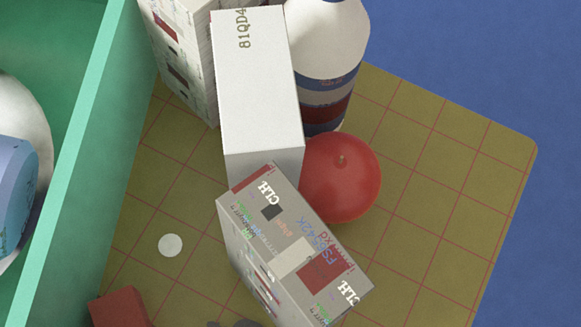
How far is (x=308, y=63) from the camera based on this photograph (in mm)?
384

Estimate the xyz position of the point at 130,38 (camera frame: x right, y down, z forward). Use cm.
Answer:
(-11.5, -9.0, 43.2)

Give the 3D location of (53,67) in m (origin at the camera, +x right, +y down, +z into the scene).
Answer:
(-0.204, -0.082, 0.515)

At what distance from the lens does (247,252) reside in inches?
12.91

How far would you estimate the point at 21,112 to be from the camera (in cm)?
45.0

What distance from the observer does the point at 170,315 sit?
0.45m

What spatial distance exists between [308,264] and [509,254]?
114.2cm

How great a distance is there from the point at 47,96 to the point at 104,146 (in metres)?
0.13

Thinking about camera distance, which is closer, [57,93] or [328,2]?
[328,2]

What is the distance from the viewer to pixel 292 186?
12.32 inches

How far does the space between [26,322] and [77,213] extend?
7.7 centimetres

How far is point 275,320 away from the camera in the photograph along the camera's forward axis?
16.80 inches

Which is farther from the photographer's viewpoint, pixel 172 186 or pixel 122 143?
pixel 172 186

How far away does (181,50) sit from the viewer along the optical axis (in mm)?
415

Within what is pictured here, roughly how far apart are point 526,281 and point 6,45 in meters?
1.15

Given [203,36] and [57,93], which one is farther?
[57,93]

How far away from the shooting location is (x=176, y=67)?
0.45m
